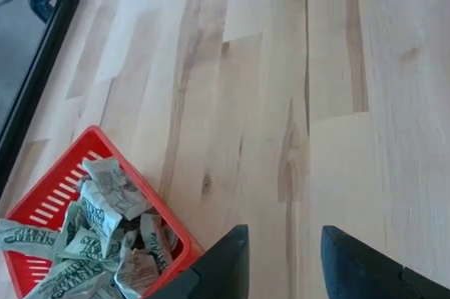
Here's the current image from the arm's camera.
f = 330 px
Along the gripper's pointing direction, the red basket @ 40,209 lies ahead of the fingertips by 14.0 cm.
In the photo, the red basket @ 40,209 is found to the left of the gripper.
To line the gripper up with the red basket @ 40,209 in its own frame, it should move 18.5 cm to the left and 5.4 cm down.
